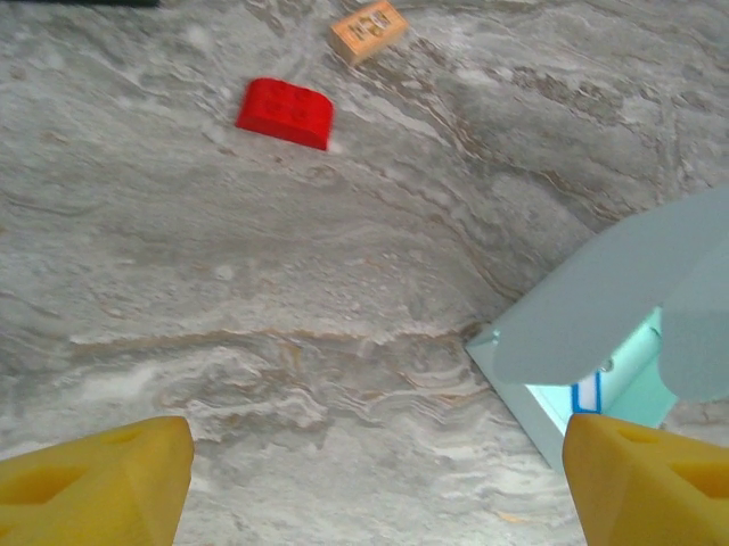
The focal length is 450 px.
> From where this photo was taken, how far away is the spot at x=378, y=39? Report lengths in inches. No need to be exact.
approx. 13 in
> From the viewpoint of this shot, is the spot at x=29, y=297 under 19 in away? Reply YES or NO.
YES
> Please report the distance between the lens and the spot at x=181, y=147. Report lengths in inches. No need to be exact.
approx. 11 in
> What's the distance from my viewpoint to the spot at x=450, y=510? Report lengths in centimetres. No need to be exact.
approx. 27 cm
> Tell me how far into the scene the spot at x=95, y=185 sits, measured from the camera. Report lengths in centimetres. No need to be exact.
approx. 26 cm
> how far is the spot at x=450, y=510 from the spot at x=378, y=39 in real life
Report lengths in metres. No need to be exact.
approx. 0.33 m
